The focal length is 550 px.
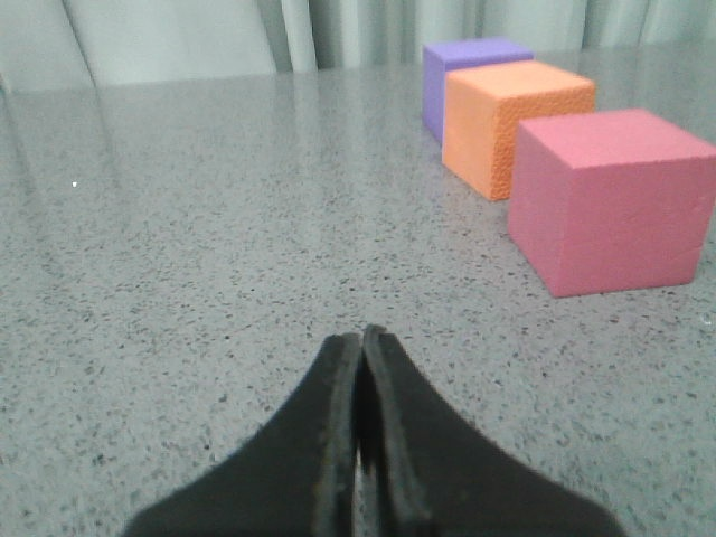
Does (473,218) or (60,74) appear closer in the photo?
(473,218)

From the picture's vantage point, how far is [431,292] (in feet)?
0.78

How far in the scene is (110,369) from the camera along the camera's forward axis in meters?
0.21

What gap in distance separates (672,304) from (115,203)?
0.30 m

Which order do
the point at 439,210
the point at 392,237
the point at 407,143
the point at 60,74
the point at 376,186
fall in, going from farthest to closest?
the point at 60,74, the point at 407,143, the point at 376,186, the point at 439,210, the point at 392,237

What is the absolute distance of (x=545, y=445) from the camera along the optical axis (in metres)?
0.17

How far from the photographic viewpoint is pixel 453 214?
0.984 feet

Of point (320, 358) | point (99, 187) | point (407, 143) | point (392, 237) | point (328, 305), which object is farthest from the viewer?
point (407, 143)

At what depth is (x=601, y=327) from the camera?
212 millimetres

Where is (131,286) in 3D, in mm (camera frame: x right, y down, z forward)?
(-105, 20, 255)

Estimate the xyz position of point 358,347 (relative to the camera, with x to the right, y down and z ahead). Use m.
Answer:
(0.000, 0.021, 0.113)

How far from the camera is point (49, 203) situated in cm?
34.2

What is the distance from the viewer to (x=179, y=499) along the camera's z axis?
0.200ft

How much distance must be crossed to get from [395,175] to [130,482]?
0.24 metres

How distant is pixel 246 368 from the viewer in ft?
0.67

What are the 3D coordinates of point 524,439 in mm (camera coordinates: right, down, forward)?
(51, 60, 169)

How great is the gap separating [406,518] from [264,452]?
0.069ft

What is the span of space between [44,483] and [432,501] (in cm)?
15.3

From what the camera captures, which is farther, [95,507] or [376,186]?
[376,186]

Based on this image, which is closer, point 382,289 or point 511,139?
point 382,289

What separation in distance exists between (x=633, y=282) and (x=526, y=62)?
0.17m

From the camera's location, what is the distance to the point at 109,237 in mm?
298

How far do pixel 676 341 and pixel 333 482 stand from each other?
18.0 centimetres
